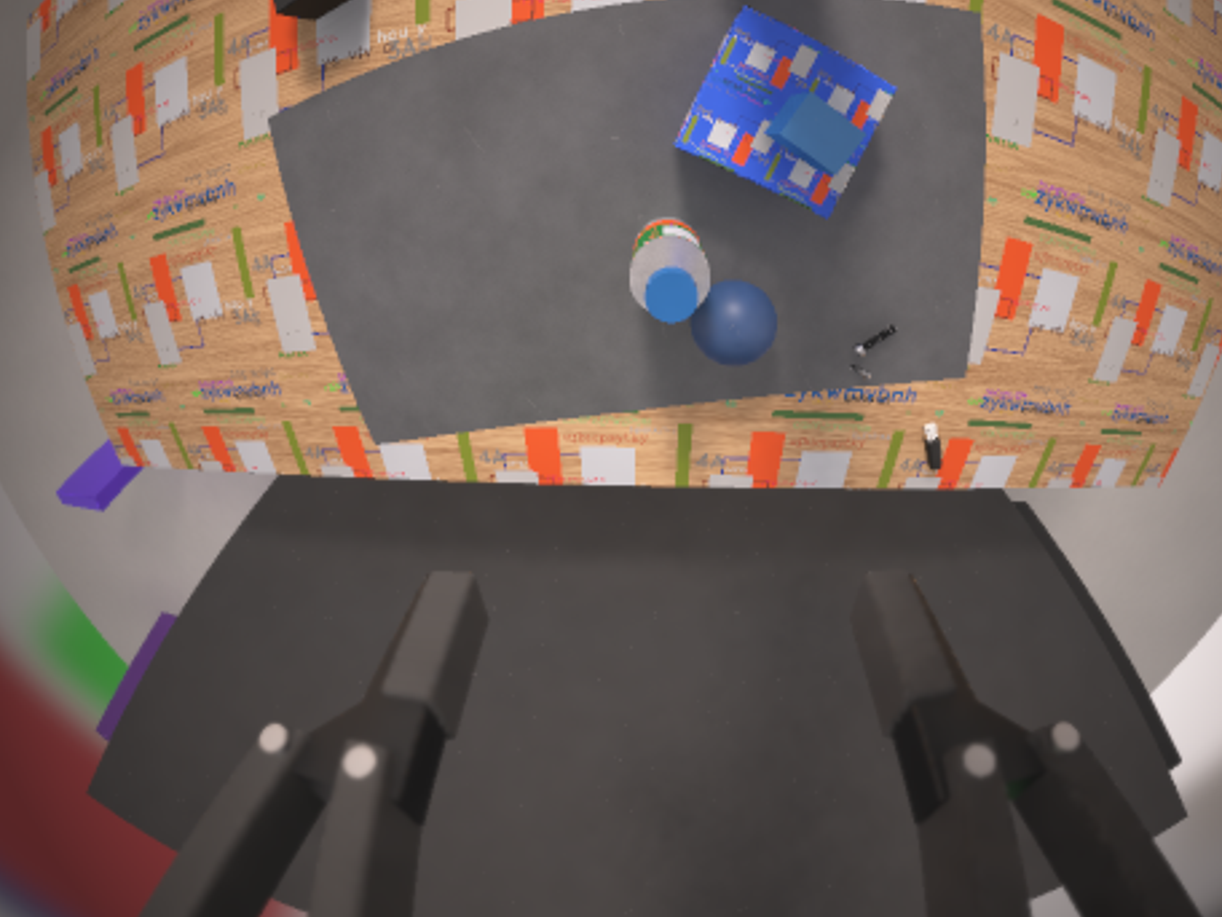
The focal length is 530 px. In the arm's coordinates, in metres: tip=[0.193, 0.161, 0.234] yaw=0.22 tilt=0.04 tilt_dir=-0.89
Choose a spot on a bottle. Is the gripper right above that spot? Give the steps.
Bottle: at (671, 282)
Where the gripper would land: (660, 245)
Offset right in the image: about 0.006 m
Offset up in the image: about -0.014 m
Image right, in the arm's axes = (cos(yaw), sin(yaw)) = (cos(0.22), sin(0.22)) = (0.976, 0.218)
Image up, in the arm's axes = (-sin(yaw), cos(yaw)) = (-0.218, 0.976)
Move = offset right * image right + offset up * image up = 0.006 * (0.976, 0.218) + (-0.014) * (-0.218, 0.976) = (0.009, -0.012) m
Target = tip + move = (0.193, 0.161) + (0.009, -0.012) = (0.202, 0.149) m
Distance to move = sqrt(0.009^2 + (-0.012)^2) = 0.015 m
Lined up (within 0.02 m)? 0.015 < 0.02, so yes
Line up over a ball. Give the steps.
Ball: at (735, 323)
Where the gripper would land: (660, 245)
Offset right in the image: about 0.053 m
Offset up in the image: about -0.062 m
Image right, in the arm's axes = (cos(yaw), sin(yaw)) = (cos(0.22), sin(0.22)) = (0.976, 0.218)
Image up, in the arm's axes = (-sin(yaw), cos(yaw)) = (-0.218, 0.976)
Move = offset right * image right + offset up * image up = 0.053 * (0.976, 0.218) + (-0.062) * (-0.218, 0.976) = (0.065, -0.049) m
Target = tip + move = (0.193, 0.161) + (0.065, -0.049) = (0.258, 0.112) m
Distance to move = sqrt(0.065^2 + (-0.049)^2) = 0.081 m
Lined up before the move (within 0.02 m)? 0.081 >= 0.02, so no
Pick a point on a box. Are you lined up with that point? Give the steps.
Box: at (762, 92)
Where the gripper would land: (660, 245)
Offset right in the image: about 0.067 m
Offset up in the image: about 0.099 m
Image right, in the arm's axes = (cos(yaw), sin(yaw)) = (cos(0.22), sin(0.22)) = (0.976, 0.218)
Image up, in the arm's axes = (-sin(yaw), cos(yaw)) = (-0.218, 0.976)
Move = offset right * image right + offset up * image up = 0.067 * (0.976, 0.218) + 0.099 * (-0.218, 0.976) = (0.044, 0.111) m
Target = tip + move = (0.193, 0.161) + (0.044, 0.111) = (0.237, 0.272) m
Distance to move = sqrt(0.044^2 + 0.111^2) = 0.119 m
Lined up (within 0.02 m)? 0.119 >= 0.02, so no
